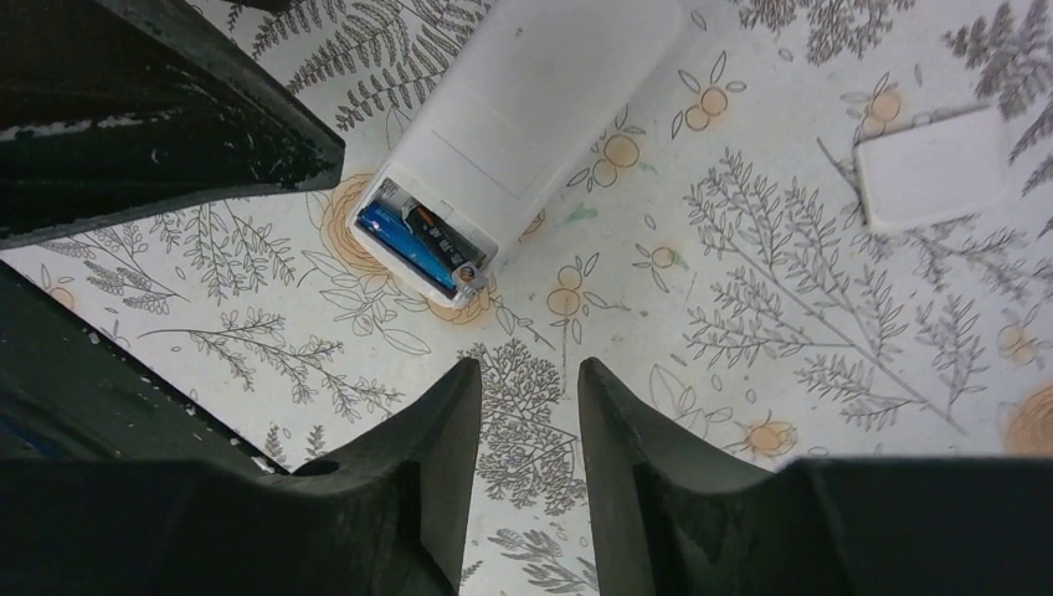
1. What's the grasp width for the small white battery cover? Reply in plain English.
The small white battery cover is roughly 3.6 cm across.
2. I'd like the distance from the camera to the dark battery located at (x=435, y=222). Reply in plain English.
From the lens, the dark battery located at (x=435, y=222) is about 19.3 cm away.
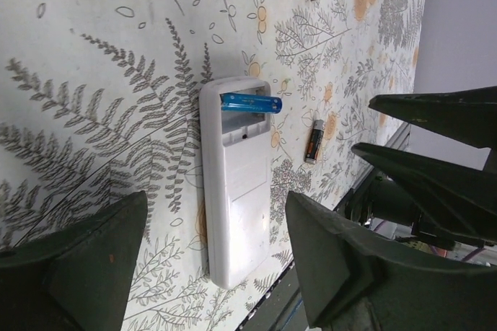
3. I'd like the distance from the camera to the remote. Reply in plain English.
From the lens, the remote is about 19.4 cm away.
